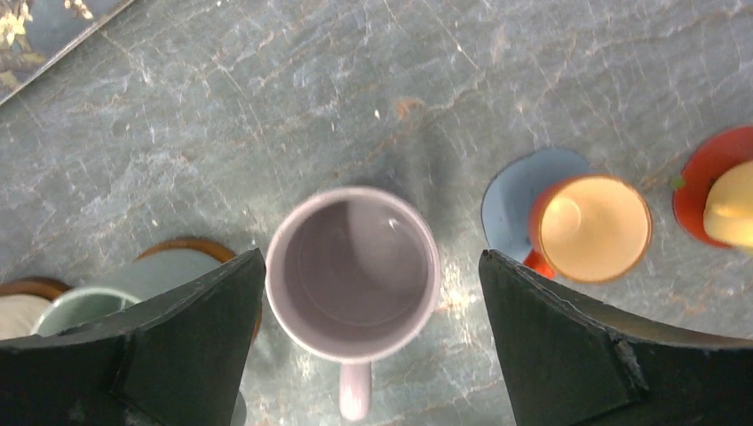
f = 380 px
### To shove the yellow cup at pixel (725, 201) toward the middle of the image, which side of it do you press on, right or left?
right

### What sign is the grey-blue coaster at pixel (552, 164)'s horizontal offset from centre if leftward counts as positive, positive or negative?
negative

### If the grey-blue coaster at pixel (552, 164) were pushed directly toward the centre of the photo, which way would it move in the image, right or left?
left

